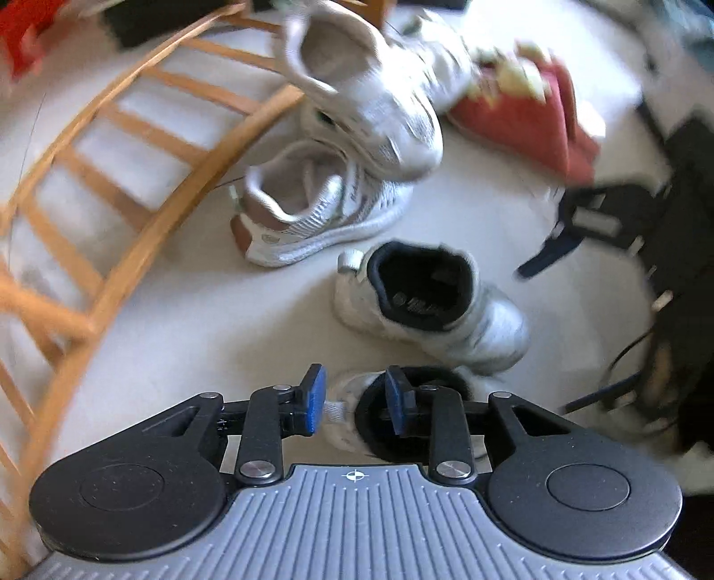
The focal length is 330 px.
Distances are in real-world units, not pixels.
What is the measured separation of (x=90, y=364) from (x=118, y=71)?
17.06 inches

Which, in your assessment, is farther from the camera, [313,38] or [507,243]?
[507,243]

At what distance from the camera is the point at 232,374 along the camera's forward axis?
24.3 centimetres

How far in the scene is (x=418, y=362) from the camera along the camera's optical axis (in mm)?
267

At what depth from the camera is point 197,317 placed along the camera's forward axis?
0.25m

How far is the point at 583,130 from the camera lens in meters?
0.36

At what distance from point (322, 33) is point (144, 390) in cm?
29.7

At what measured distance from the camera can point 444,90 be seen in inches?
10.93

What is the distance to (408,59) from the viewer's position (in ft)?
0.73

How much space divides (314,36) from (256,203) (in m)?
0.12

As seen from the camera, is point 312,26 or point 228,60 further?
point 228,60

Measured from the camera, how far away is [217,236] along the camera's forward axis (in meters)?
0.27

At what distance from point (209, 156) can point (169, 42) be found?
24.6cm

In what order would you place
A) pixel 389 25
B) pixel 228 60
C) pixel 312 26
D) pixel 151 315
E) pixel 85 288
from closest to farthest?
pixel 312 26
pixel 85 288
pixel 151 315
pixel 228 60
pixel 389 25

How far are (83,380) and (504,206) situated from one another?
17.75 inches

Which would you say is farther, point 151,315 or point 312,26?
point 151,315

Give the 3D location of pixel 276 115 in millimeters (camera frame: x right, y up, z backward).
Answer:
(-69, 158, -261)

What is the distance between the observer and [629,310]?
0.32 metres

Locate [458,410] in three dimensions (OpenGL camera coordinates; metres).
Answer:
(0.029, -0.033, -0.087)

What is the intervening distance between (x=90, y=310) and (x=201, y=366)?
0.328ft

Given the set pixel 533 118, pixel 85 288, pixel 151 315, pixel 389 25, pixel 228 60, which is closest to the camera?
pixel 85 288

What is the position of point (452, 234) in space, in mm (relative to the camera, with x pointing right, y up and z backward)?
(93, 57, -305)

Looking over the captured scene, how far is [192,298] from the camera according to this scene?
0.25 metres
